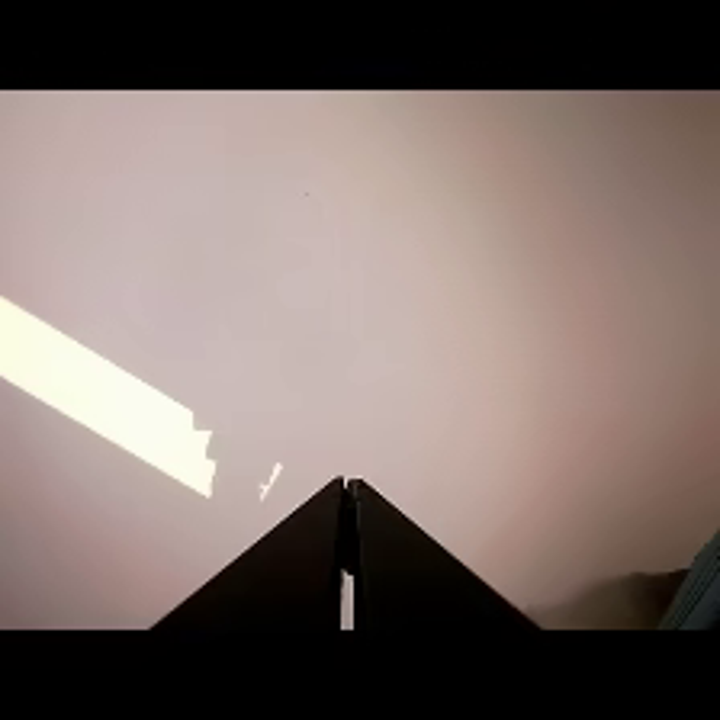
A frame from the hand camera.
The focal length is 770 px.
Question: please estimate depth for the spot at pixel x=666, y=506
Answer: 16.8 in

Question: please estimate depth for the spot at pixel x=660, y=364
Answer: 16.5 in

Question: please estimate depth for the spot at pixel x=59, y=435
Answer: 15.6 in

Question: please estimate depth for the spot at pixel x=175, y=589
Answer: 16.1 in

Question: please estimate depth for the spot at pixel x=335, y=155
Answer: 15.5 in

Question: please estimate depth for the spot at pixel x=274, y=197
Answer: 15.5 in

